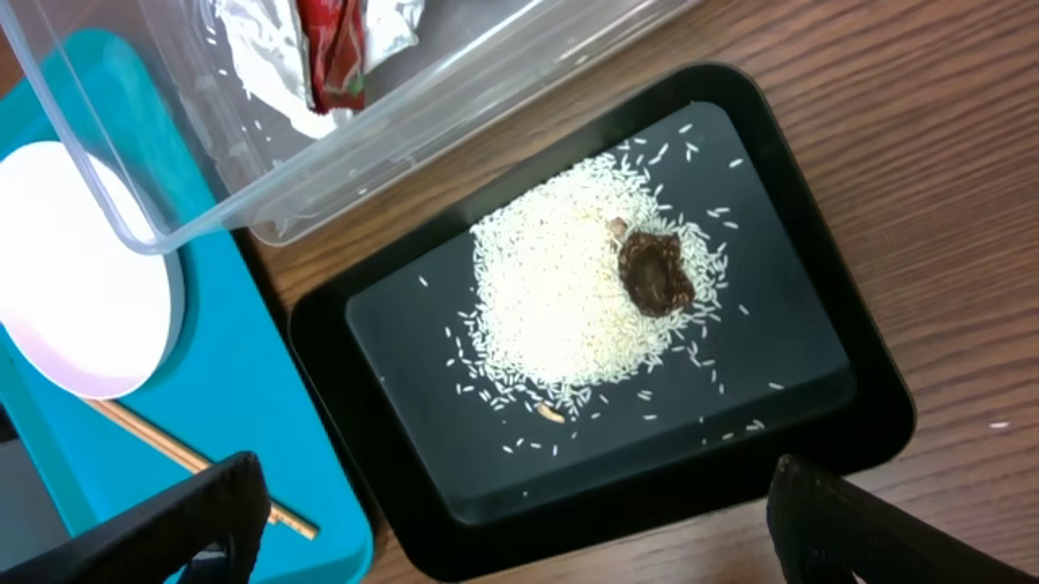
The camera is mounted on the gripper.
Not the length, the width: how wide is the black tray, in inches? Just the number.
11.0

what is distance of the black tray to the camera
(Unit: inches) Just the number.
13.1

